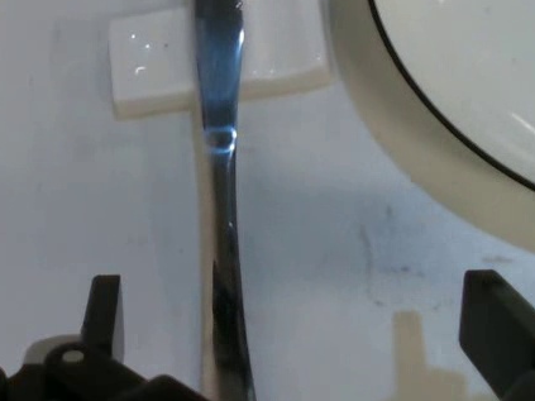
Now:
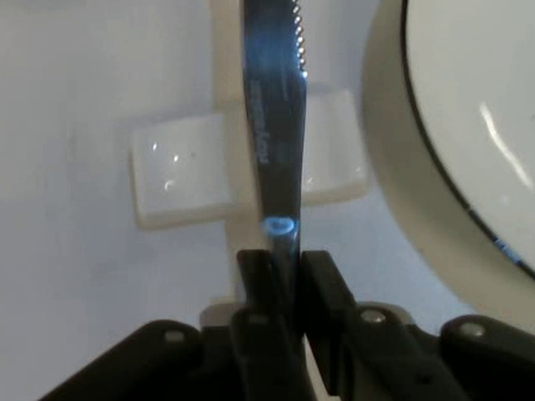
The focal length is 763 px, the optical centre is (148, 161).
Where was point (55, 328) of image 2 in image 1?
[35, 208]
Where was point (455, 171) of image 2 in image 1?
[405, 54]
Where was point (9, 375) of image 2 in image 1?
out of view
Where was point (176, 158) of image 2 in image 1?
[148, 47]
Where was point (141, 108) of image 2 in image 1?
[120, 5]
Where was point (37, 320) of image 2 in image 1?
[19, 201]
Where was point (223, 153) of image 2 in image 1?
[193, 43]
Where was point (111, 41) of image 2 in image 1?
out of view
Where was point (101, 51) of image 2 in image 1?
out of view
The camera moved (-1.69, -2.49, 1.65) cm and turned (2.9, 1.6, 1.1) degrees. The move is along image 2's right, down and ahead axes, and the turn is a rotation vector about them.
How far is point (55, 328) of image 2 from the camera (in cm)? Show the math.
In image 1: (35, 208)
Lens distortion: small
Without the rotation = (35, 208) rotated by (-2.9, -1.6, -1.1) degrees = (14, 250)
Shift in y = 250 − 328 = -78 px
Pixels from centre = 250 − 161 = 89 px
Depth = (focal length × move down − pixels from centre × move ahead) ÷ shift = (763 × (-2.49) − 89 × 1.65) ÷ (-78) = (-1899.87 − 146.85) ÷ (-78) = -2046.72 ÷ (-78) = 26.2 cm
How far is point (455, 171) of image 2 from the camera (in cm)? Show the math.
In image 1: (405, 54)
Lens distortion: small
Without the rotation = (405, 54) rotated by (-2.9, -1.6, -1.1) degrees = (378, 89)
Shift in y = 89 − 171 = -82 px
Pixels from centre = 89 − 161 = -72 px
Depth = (focal length × move down − pixels from centre × move ahead) ÷ shift = (763 × (-2.49) − (-72) × 1.65) ÷ (-82) = (-1899.87 − (-118.8)) ÷ (-82) = -1781.07 ÷ (-82) = 21.7 cm
